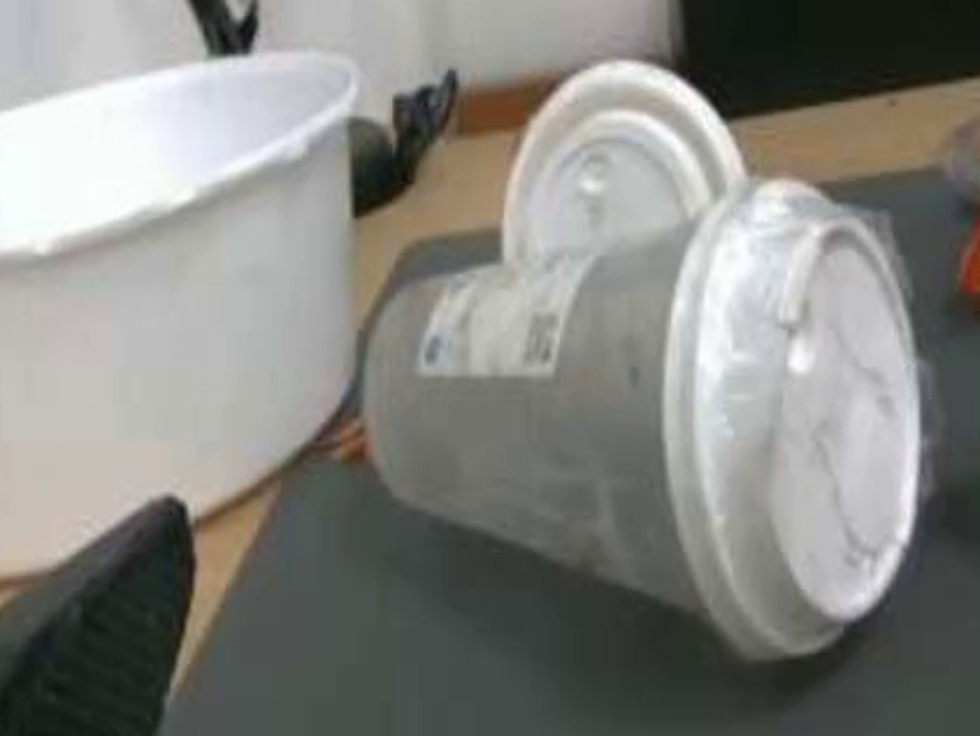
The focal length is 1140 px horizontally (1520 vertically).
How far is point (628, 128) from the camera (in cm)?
37.3
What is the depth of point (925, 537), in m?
0.310
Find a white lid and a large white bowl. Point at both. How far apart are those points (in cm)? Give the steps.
White lid: at (625, 156), depth ≈ 37.4 cm
Large white bowl: at (61, 312), depth ≈ 33.4 cm
Difference across the image ≈ 17.4 cm
Depth difference = 37.4 - 33.4 = 4.0 cm
Straight-line distance = √(difference across the image² + depth difference²) = √(17.4² + 4.0²) = 17.9 cm
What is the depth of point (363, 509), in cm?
37.5
